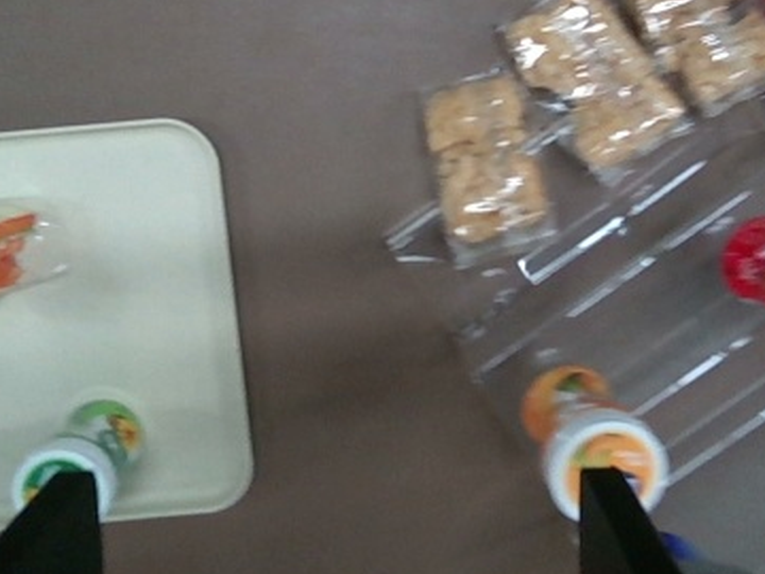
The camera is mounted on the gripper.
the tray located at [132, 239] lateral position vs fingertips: Left 16.5 centimeters
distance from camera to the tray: 53.1 centimeters
